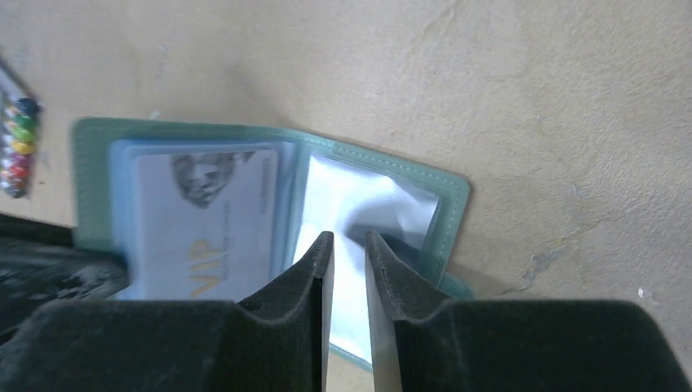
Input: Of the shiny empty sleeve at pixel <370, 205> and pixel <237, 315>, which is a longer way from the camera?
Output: the shiny empty sleeve at pixel <370, 205>
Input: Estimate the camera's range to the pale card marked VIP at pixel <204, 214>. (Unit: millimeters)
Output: 137 mm
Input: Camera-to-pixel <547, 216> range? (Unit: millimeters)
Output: 124 mm
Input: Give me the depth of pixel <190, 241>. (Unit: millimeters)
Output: 137 mm
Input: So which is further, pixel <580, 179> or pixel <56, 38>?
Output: pixel <56, 38>
